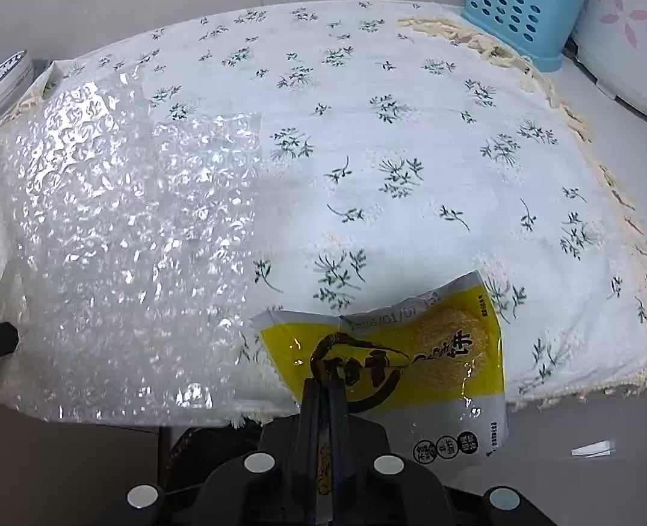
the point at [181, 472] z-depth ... 39 centimetres
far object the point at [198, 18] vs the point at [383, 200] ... the point at [198, 18]
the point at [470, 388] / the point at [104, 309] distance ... 16 centimetres
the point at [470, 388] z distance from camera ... 13 centimetres
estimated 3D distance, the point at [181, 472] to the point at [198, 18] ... 67 centimetres
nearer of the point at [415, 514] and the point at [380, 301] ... the point at [415, 514]
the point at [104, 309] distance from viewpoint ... 15 centimetres
